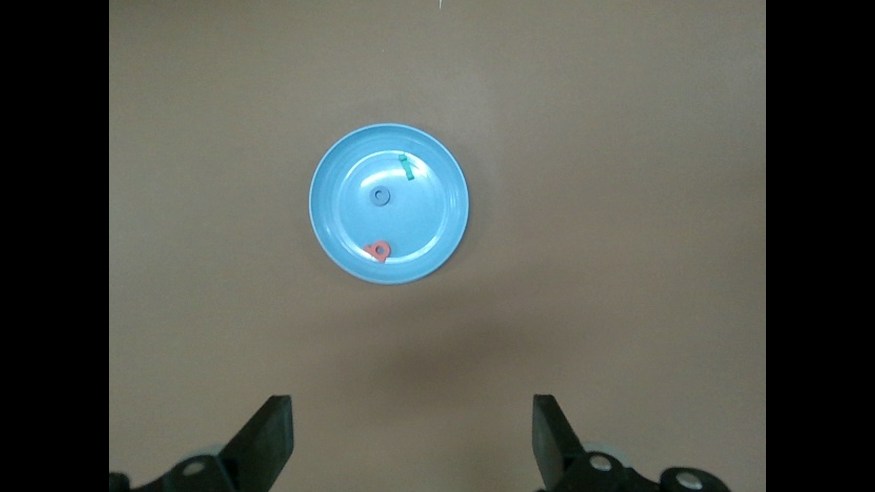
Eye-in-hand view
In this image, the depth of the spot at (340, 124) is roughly 51.7 centimetres.
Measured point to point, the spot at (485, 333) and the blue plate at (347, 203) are 24.9 centimetres apart.
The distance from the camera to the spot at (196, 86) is 51.0 centimetres.
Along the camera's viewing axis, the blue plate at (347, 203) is 52.1 centimetres out.
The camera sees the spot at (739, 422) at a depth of 56.2 centimetres.
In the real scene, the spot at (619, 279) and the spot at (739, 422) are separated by 27.2 centimetres, point to point.
